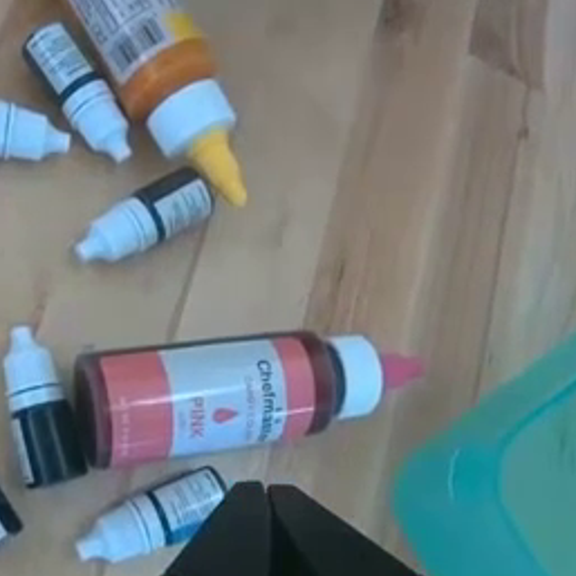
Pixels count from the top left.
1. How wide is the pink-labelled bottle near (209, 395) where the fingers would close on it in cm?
3.4 cm
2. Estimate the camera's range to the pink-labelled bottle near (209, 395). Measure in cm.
21.4 cm
